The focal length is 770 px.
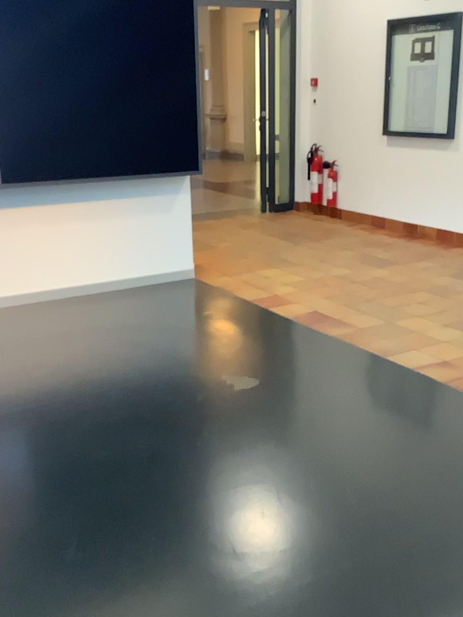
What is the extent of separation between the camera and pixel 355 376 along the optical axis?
412 centimetres

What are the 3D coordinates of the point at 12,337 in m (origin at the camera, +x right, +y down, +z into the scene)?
(-1.35, 0.18, 4.79)

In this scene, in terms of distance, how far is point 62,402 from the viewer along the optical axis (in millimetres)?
3857

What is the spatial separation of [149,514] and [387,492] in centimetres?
91

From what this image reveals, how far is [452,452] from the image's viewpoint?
10.7 feet

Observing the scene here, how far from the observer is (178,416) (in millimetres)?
3663

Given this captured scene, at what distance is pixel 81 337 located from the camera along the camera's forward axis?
15.7 feet

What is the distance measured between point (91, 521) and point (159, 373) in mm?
1455

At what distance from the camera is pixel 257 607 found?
232 cm

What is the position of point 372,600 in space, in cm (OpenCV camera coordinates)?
(43, 89, 233)

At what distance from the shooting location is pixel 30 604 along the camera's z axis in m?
2.36

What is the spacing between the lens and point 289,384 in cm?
403

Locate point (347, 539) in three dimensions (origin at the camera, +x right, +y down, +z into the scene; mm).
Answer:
(403, 802, 2657)

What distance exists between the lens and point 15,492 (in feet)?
9.89
